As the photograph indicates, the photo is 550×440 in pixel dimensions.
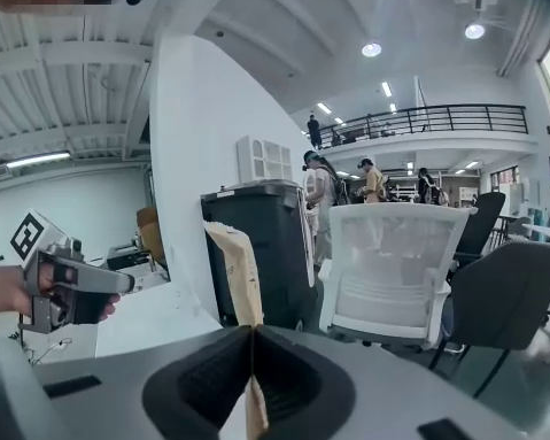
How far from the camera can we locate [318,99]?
191.88 inches

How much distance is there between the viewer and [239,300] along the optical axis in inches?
4.44

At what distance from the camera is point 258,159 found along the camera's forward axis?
236.3 centimetres

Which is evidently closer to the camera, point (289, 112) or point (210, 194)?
point (210, 194)

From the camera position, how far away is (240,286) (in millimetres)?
114

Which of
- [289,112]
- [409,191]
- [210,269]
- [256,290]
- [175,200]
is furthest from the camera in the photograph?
[289,112]

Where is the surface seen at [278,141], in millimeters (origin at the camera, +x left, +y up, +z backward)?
(-78, 1373, -2971)

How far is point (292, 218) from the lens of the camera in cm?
101.8

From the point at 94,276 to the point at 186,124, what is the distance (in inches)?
43.86

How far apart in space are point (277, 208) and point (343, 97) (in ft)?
19.622

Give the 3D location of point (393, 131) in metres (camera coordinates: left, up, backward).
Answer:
(-3.497, 2.645, -4.484)

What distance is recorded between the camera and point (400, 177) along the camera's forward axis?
4.826 meters

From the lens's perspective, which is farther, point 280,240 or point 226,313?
point 226,313

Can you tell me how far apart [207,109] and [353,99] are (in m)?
4.991

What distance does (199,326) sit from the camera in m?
0.562

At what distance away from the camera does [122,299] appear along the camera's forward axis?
70.3 cm

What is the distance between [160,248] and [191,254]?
1.069 metres
